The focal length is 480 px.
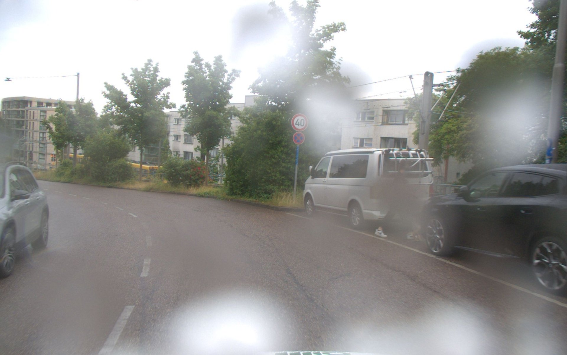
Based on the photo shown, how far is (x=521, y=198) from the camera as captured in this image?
6791 millimetres

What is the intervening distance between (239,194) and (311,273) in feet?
49.0

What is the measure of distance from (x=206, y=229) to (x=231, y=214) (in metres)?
3.68

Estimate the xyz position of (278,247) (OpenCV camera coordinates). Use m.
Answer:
(-0.20, 1.40, 9.67)

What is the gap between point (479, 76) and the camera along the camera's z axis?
33.5m

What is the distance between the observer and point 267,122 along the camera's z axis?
1780 cm

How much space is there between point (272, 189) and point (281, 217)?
138 inches

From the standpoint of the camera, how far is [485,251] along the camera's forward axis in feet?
24.3

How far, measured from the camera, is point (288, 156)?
1782 centimetres

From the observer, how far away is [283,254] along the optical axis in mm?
8942

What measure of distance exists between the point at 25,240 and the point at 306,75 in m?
13.4

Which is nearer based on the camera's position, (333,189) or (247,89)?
(333,189)

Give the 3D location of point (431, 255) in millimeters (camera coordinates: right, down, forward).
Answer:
(2575, 1379, 8542)

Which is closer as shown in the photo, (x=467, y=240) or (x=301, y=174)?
(x=467, y=240)

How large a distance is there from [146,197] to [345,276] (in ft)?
65.1

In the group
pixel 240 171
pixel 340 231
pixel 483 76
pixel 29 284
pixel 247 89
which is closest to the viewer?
pixel 29 284

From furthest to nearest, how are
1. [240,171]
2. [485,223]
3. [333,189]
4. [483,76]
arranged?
1. [483,76]
2. [240,171]
3. [333,189]
4. [485,223]

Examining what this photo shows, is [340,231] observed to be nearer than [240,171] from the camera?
Yes

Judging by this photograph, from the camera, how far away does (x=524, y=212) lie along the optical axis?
654 centimetres

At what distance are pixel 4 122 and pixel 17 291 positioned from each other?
241 feet

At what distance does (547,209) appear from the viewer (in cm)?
620

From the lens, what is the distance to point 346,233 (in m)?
11.3

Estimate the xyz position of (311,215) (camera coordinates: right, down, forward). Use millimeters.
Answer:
(711, 1208, 14818)
